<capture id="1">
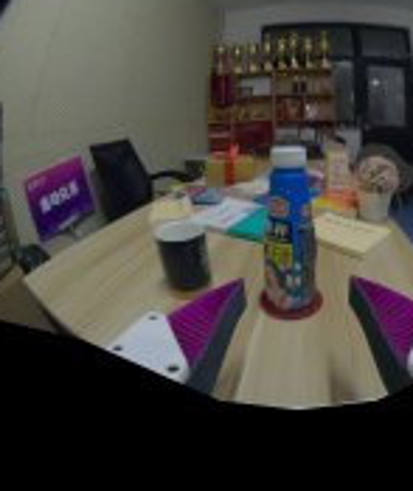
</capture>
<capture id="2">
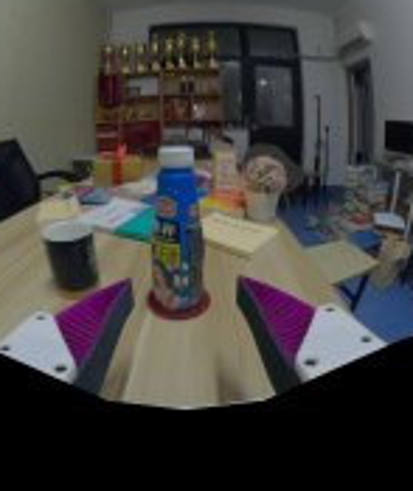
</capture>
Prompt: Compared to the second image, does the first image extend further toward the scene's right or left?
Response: left

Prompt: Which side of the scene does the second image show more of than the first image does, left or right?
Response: right

